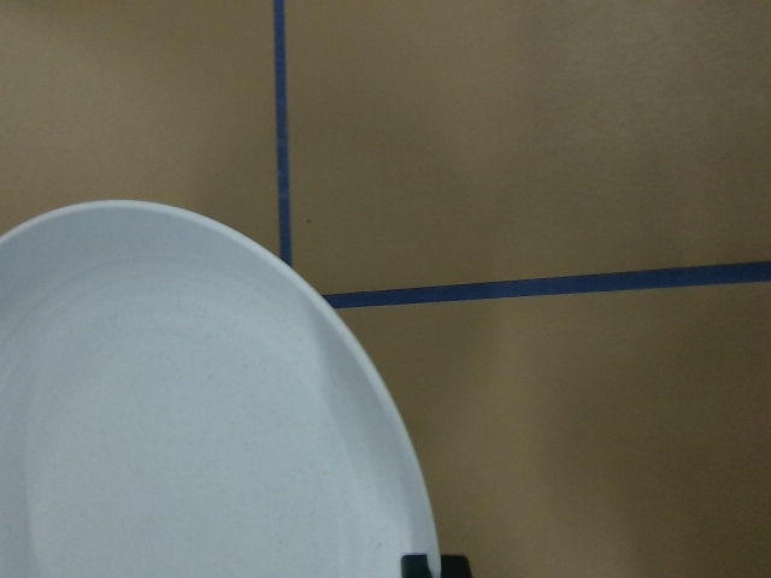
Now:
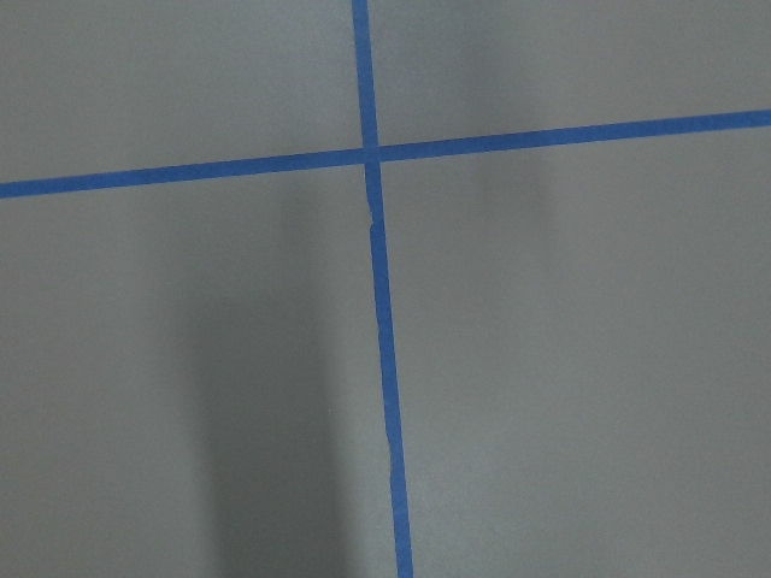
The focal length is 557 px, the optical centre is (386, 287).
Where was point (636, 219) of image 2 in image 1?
out of view
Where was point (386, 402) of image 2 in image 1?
out of view
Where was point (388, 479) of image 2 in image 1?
out of view
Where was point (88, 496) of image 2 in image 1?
out of view
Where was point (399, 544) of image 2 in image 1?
out of view
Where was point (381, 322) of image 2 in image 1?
out of view
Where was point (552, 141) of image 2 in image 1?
out of view
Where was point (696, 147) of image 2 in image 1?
out of view
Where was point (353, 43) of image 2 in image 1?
out of view
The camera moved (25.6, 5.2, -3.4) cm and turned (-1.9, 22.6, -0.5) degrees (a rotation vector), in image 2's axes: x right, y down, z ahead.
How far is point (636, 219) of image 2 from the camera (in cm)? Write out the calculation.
Match in image 1: out of view, so can't triangulate
Estimated depth ~ 34.9 cm
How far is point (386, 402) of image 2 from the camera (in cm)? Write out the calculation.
Match in image 1: out of view, so can't triangulate
Estimated depth ~ 35.5 cm
